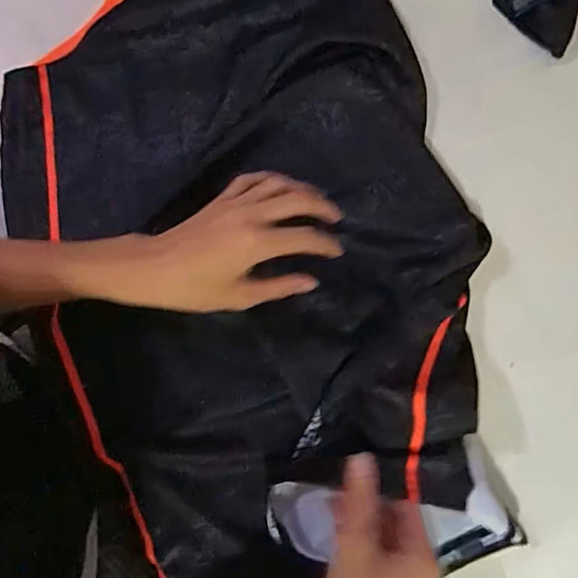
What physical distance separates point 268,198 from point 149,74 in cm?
22.9

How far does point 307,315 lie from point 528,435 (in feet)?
0.700

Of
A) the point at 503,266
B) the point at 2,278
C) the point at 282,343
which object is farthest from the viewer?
the point at 503,266

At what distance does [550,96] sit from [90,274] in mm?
470

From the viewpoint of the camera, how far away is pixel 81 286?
342 mm

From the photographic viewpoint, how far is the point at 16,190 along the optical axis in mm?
440

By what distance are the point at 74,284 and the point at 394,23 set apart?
36.6 cm

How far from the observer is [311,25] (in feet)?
1.517

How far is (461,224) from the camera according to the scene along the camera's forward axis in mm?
431

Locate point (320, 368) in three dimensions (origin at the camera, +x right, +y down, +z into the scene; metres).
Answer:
(0.025, 0.067, 0.424)

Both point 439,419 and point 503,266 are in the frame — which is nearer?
point 439,419

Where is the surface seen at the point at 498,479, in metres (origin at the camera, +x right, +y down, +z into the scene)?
(0.168, 0.153, 0.414)

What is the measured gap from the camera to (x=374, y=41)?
454mm

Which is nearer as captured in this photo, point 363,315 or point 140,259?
point 140,259

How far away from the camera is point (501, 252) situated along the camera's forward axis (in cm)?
47.9

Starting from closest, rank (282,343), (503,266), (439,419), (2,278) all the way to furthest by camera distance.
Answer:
1. (2,278)
2. (439,419)
3. (282,343)
4. (503,266)

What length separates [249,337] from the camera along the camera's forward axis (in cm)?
43.2

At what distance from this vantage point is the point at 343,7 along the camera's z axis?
45.7cm

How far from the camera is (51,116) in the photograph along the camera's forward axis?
45.1 cm

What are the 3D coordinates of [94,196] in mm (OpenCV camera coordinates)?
(-185, -88, 446)

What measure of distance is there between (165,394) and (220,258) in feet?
0.510

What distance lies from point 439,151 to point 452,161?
0.016 metres

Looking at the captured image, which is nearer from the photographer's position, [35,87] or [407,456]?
[407,456]
